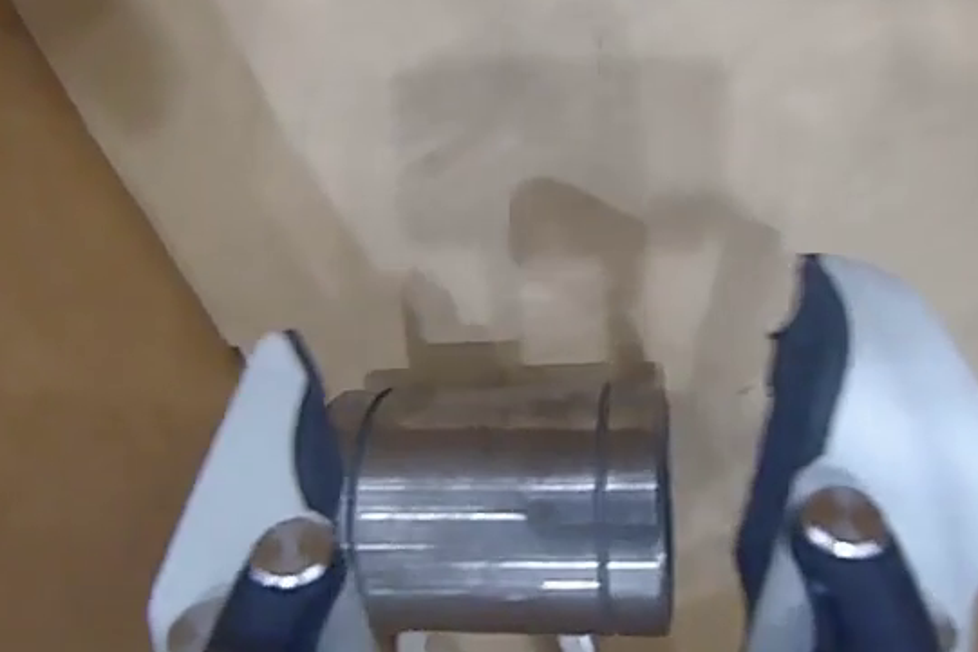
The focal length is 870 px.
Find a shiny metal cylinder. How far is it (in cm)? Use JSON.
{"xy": [490, 504], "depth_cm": 15.4}
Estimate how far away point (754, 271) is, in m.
0.18
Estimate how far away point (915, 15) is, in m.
0.16
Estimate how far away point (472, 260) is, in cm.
18.8
